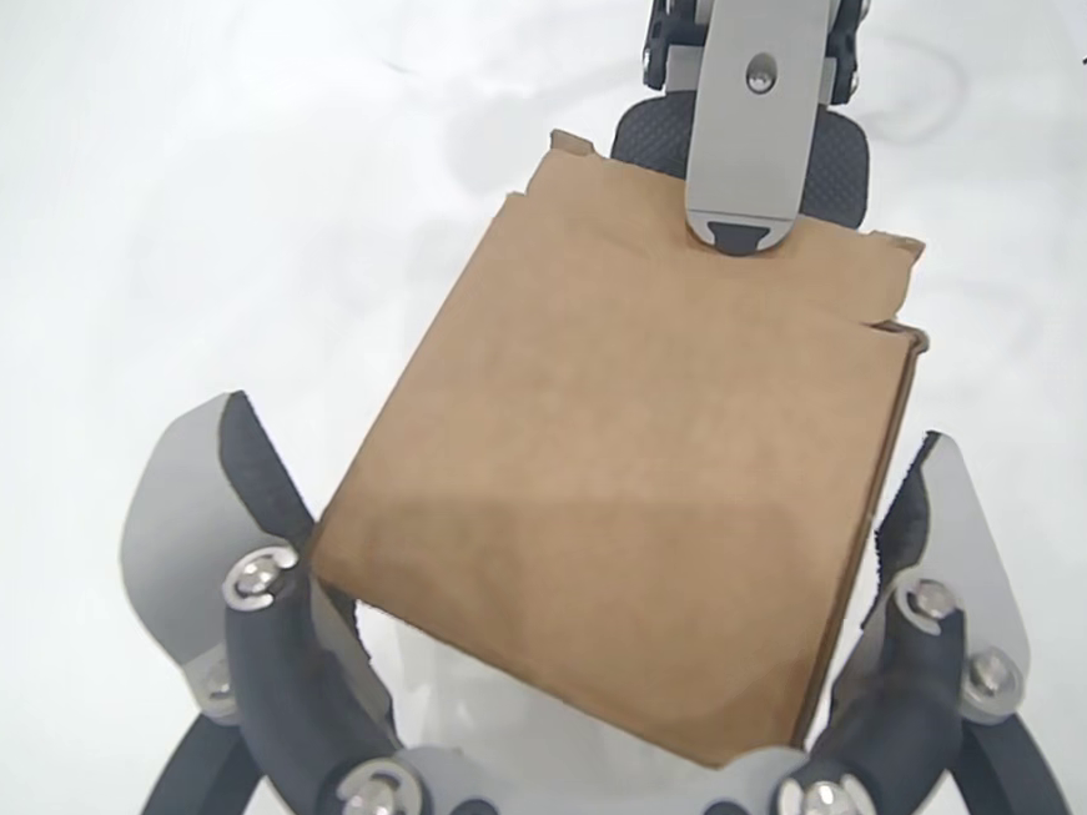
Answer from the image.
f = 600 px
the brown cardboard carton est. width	83 mm
